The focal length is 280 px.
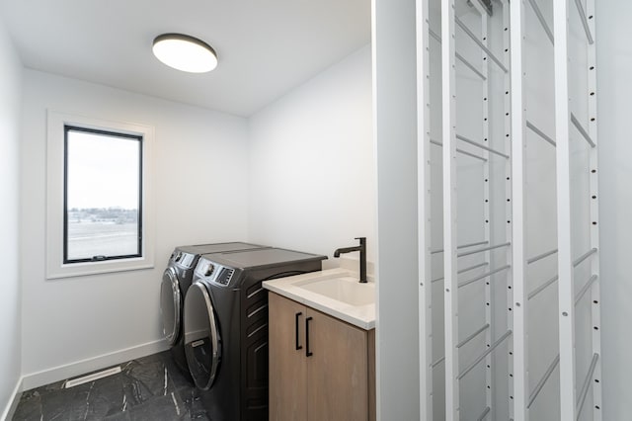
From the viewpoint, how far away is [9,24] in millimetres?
1573

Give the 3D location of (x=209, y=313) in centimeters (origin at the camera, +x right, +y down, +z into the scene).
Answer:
(-61, 60, 161)

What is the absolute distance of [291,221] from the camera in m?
2.43

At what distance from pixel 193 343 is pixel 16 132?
1.82 m

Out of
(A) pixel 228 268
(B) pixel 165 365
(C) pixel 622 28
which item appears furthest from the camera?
(B) pixel 165 365

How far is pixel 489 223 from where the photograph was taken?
4.07 feet

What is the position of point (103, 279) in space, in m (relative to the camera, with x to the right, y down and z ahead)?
(-1.79, 0.58, 2.34)

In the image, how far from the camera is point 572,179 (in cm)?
101

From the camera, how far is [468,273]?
4.31ft

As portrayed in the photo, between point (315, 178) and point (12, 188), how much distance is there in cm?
199

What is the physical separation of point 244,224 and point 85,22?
203cm

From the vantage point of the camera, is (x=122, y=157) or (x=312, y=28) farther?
(x=122, y=157)

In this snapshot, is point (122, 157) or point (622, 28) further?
point (122, 157)

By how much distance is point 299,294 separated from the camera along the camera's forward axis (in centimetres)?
132

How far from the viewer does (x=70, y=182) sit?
2.28 meters

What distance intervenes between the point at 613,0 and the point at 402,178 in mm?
857

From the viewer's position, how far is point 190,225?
275 centimetres

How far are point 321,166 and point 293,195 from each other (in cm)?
42

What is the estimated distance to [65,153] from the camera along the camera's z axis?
225cm

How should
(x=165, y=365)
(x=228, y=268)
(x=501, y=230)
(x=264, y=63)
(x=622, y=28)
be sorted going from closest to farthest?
1. (x=622, y=28)
2. (x=501, y=230)
3. (x=228, y=268)
4. (x=264, y=63)
5. (x=165, y=365)

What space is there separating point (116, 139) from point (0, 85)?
102cm

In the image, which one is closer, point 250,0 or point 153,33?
point 250,0

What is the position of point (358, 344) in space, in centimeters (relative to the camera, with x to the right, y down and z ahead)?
(16, 50, 104)
